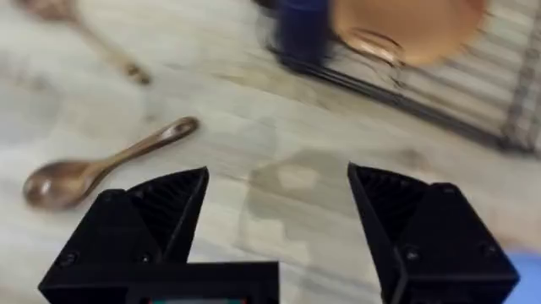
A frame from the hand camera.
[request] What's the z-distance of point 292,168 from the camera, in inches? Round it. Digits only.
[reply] 17
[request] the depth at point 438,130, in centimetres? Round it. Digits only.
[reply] 44
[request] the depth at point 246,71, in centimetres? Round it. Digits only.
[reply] 45
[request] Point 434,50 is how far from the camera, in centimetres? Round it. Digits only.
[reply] 39
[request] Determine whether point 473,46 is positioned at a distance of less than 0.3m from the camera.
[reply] No
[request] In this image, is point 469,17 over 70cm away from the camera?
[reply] No
